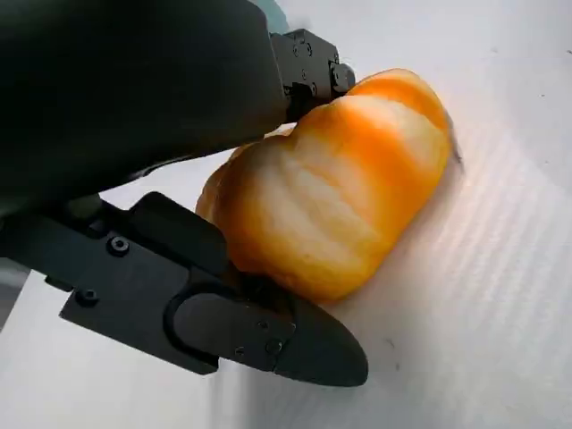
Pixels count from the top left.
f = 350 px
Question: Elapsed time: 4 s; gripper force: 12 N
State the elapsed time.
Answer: 4 s

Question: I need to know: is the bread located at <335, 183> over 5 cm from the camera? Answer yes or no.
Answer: Yes.

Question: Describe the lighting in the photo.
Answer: Bright, with some soft shadows.

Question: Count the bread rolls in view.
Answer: There is one bread roll.

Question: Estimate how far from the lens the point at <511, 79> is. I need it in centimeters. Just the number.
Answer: 12.4

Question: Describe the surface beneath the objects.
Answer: It is a white, mostly plain surface.

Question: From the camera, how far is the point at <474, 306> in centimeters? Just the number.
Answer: 9.8

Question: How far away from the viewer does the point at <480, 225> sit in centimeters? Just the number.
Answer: 10.7

